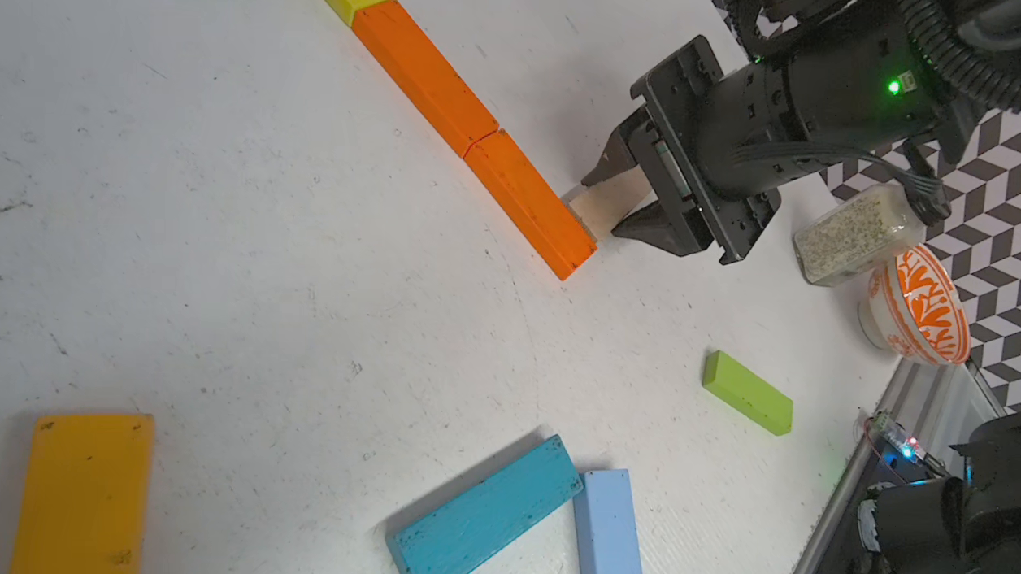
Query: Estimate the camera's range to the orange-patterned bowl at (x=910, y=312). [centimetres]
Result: 44.9cm
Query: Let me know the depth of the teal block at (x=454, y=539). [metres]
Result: 0.233m
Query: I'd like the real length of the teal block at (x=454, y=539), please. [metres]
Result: 0.092m
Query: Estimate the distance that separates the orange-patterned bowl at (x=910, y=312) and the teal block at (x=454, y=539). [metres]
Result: 0.399m
